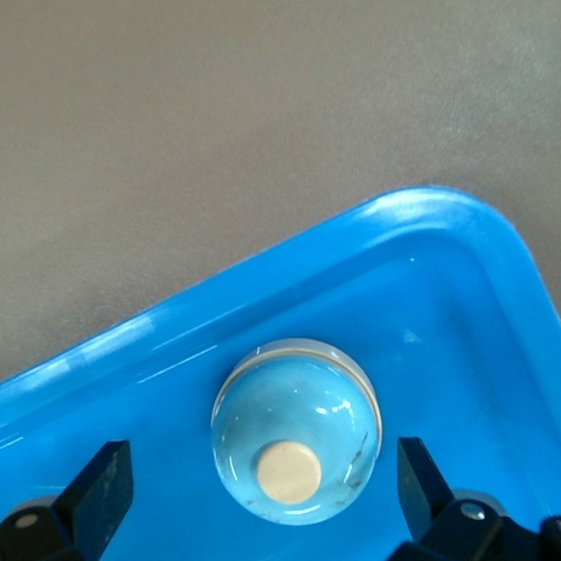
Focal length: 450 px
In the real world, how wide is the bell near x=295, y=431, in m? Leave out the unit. 0.058
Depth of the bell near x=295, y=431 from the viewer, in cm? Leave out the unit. 14.2
